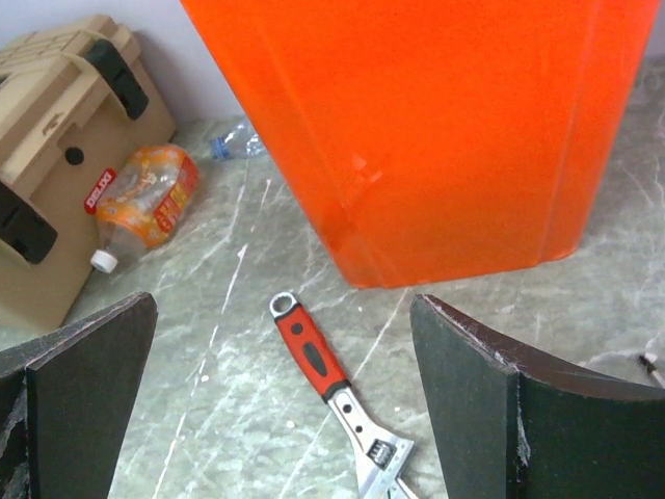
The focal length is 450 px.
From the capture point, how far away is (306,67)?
25.7 centimetres

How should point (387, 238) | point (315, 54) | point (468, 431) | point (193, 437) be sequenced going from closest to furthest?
point (468, 431) < point (315, 54) < point (387, 238) < point (193, 437)

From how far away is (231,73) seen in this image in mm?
269

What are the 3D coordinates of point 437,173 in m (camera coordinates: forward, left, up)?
(0.331, -0.075, 0.055)

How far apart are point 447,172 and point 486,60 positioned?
0.297 ft

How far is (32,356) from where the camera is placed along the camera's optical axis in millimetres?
86

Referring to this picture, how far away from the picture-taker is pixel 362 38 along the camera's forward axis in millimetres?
243

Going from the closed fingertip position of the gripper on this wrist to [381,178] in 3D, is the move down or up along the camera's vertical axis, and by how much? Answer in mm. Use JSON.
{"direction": "up", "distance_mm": 70}

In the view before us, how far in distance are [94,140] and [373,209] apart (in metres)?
0.440

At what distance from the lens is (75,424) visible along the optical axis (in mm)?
93

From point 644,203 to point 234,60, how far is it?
0.410m

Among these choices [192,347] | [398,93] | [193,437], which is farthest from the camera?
[192,347]

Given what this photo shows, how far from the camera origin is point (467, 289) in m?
0.447

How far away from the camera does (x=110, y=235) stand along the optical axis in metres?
0.575

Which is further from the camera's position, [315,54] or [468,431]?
[315,54]

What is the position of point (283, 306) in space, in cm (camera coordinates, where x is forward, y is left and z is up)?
(48.9, 5.5, -6.2)

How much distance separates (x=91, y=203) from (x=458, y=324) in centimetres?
61.5

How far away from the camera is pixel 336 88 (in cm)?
26.9

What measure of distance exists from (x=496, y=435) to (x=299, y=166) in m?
0.265

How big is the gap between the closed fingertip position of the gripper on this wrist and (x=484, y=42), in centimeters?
18.7

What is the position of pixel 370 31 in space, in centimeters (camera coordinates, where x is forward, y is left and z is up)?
(24.0, -2.0, 11.6)

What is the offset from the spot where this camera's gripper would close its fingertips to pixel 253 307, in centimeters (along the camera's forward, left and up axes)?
(35.8, 7.4, -4.7)

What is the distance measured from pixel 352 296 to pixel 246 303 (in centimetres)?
12.4

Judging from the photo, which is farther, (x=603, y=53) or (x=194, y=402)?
(x=194, y=402)

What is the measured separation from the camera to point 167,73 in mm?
716

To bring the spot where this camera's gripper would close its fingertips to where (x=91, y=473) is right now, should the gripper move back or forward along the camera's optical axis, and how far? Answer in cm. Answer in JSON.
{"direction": "back", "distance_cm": 4.6}

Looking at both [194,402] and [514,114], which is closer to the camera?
[514,114]
